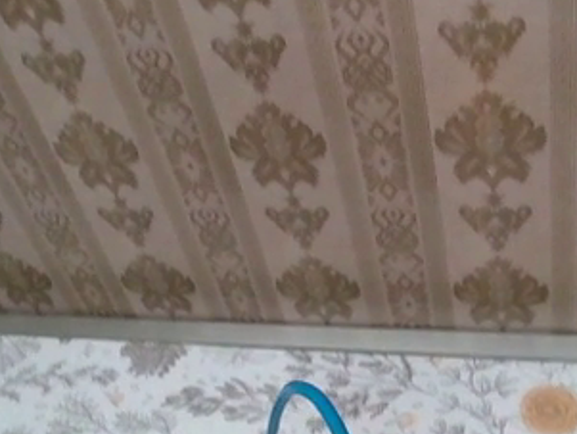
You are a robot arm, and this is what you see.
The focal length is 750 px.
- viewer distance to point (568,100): 429mm
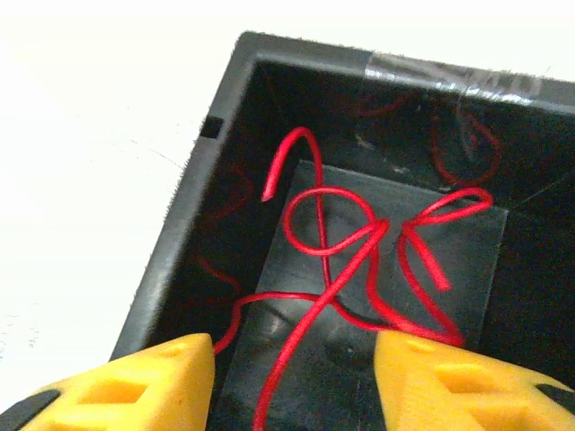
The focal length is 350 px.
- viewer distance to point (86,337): 178mm
